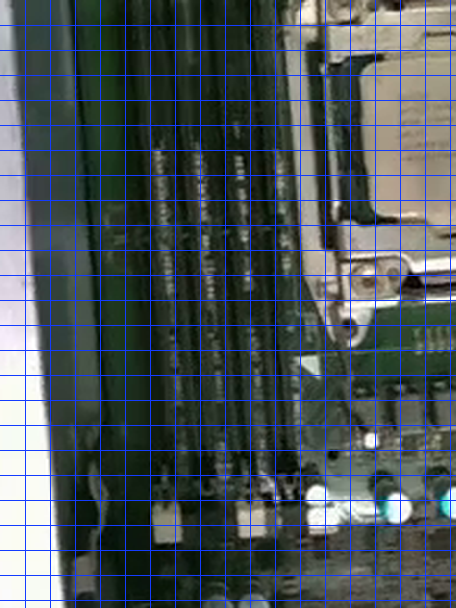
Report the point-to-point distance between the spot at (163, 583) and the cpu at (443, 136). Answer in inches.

5.3 inches

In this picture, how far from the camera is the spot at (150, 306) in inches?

9.3 inches

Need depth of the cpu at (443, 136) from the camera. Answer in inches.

9.0 inches

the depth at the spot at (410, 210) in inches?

9.1 inches

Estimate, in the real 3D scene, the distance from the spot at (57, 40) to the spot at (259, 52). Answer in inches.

2.1 inches

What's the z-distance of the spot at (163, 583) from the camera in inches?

9.7 inches

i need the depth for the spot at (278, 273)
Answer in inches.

9.3 inches

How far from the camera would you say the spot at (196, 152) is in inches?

9.1 inches

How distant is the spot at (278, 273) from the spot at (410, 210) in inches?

1.4 inches

